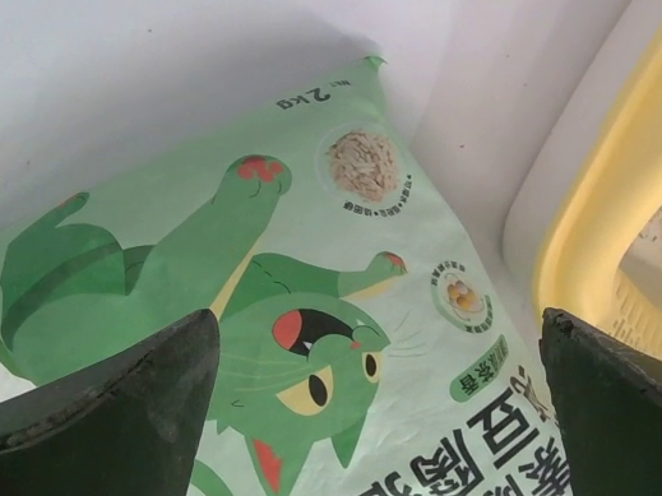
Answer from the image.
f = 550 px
Question: Depth estimate for the surface at (357, 235), please.
Options: 25 cm | 127 cm | 74 cm | 43 cm
Answer: 25 cm

Question: checking depth order, the surface at (610, 239) or the surface at (147, 330) nearer the camera?
Options: the surface at (610, 239) | the surface at (147, 330)
Answer: the surface at (147, 330)

Question: The surface at (123, 417) and the surface at (632, 27): which is further from the camera?
Options: the surface at (632, 27) | the surface at (123, 417)
Answer: the surface at (632, 27)

Question: Give the depth of the surface at (97, 4) relative to the camera.
Options: 59 cm | 28 cm
Answer: 28 cm

Question: In the actual world, the surface at (147, 330) is how far from the surface at (632, 27)?
Options: 58 cm | 143 cm | 91 cm | 37 cm
Answer: 37 cm

Question: What depth does the camera see the surface at (4, 237) at?
Options: 52 cm | 25 cm | 221 cm | 107 cm
Answer: 25 cm

